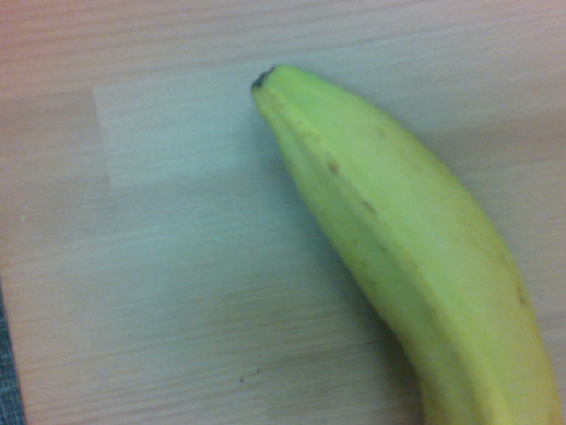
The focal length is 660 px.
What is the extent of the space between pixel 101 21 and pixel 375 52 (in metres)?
0.082

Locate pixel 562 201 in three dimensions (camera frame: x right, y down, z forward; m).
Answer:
(0.083, -0.003, 0.197)

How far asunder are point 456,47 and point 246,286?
9.5 centimetres

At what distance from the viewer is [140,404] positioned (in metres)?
0.198

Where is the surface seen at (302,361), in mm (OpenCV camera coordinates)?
(6, 44, 197)

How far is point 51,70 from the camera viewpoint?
0.656 feet

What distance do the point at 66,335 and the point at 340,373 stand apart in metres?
0.083

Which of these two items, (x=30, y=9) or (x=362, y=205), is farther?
(x=30, y=9)

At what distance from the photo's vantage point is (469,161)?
19.8 cm

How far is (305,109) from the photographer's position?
168 millimetres

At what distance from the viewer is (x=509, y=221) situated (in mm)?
197

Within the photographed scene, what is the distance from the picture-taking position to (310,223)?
0.199 meters

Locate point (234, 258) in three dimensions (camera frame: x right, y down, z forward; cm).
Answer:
(-1.5, 1.4, 19.9)

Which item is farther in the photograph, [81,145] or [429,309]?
[81,145]

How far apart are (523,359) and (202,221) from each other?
97 mm

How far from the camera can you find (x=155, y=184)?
0.200m

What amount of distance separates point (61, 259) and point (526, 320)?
13.2 cm

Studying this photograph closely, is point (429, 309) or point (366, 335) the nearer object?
point (429, 309)

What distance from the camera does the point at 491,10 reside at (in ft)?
0.649

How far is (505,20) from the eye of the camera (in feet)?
0.649

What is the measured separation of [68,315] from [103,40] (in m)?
0.083
